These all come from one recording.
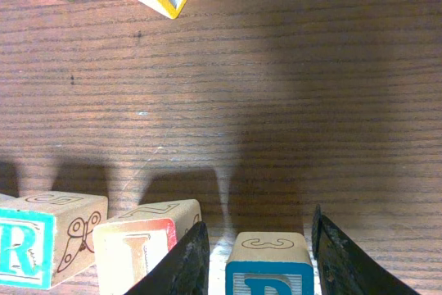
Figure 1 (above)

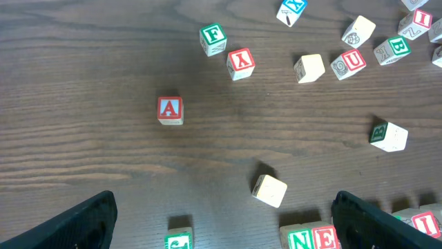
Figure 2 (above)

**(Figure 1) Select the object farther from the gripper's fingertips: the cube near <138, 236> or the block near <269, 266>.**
the cube

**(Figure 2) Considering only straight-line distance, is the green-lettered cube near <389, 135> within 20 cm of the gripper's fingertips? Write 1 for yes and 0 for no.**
0

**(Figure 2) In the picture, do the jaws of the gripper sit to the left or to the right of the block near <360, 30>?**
left

